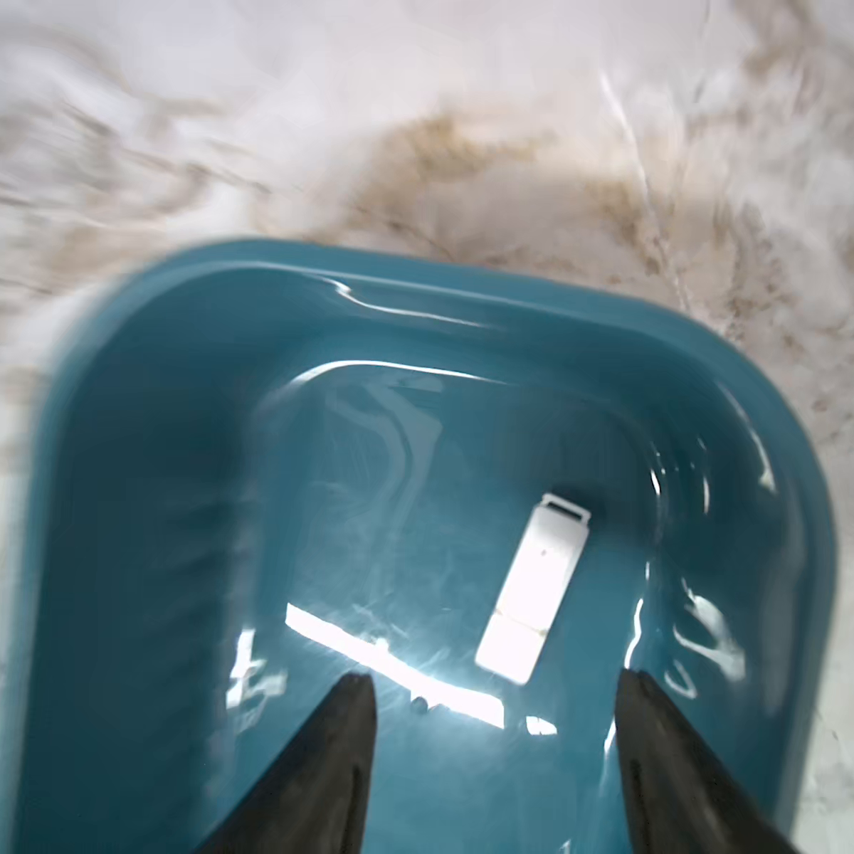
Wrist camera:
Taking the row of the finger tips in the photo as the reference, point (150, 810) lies below it.
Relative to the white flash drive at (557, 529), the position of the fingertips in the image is lower.
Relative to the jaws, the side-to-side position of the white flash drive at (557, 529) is 1.7 centimetres right.
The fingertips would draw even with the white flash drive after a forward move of 5.6 centimetres.
